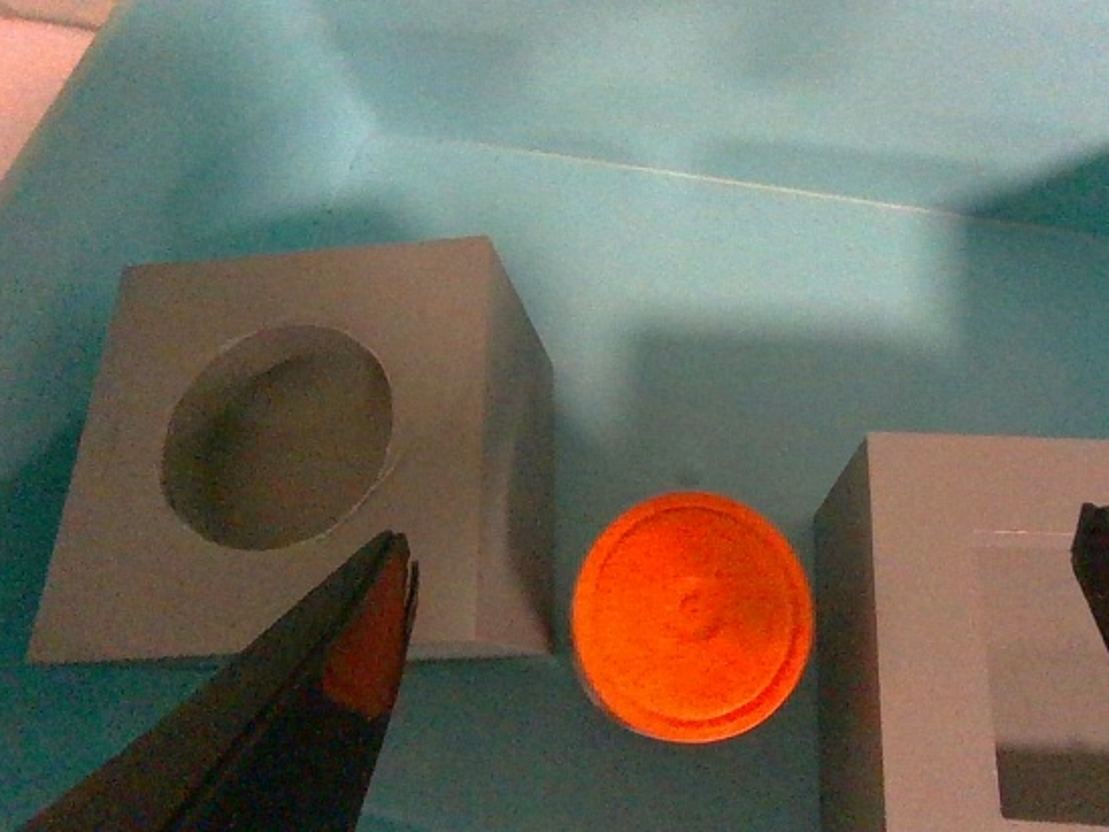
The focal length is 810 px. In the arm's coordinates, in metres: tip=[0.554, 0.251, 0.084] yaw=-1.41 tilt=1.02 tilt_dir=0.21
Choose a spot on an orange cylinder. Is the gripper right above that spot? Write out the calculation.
Orange cylinder: pixel (695, 614)
Going straight down, the gripper lands at: (704, 627)
Offset right in the picture: about -0.002 m
Offset up in the picture: about 0.002 m
Picture right, in the arm's axes = (cos(yaw), sin(yaw)) = (cos(-1.41), sin(-1.41)) = (0.160, -0.987)
Picture up, in the arm's axes = (-sin(yaw), cos(yaw)) = (0.987, 0.160)
Move = offset right * picture right + offset up * picture up = -0.002 * (0.160, -0.987) + 0.002 * (0.987, 0.160) = (0.002, 0.002) m
Target = tip + move = (0.554, 0.251) + (0.002, 0.002) = (0.556, 0.253) m
Length of the move = sqrt(0.002^2 + 0.002^2) = 0.003 m
Lined up (within 0.02 m)? 0.003 < 0.02, so yes
